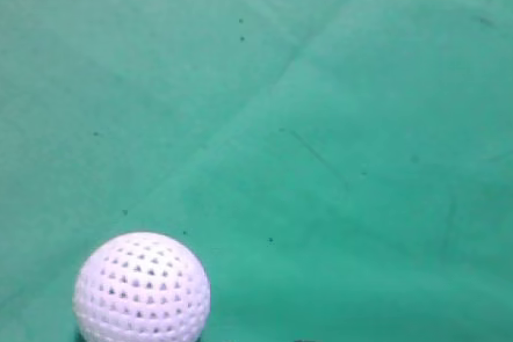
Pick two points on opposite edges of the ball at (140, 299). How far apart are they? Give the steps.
Real span ≈ 3.8 cm
Endpoints: (73, 299), (209, 299)
Span in the image = 209 - 73 = 136 px
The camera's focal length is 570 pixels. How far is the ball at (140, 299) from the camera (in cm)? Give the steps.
Distance from the camera = focal length * real span / span in the image = 570 * 3.8 / 136 = 15.9 cm
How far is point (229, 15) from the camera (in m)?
0.205
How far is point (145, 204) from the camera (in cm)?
19.6
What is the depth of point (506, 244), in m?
0.211
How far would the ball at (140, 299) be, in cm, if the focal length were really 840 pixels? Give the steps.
Distance from the camera = focal length * real span / span in the image = 840 * 3.8 / 136 = 23.5 cm
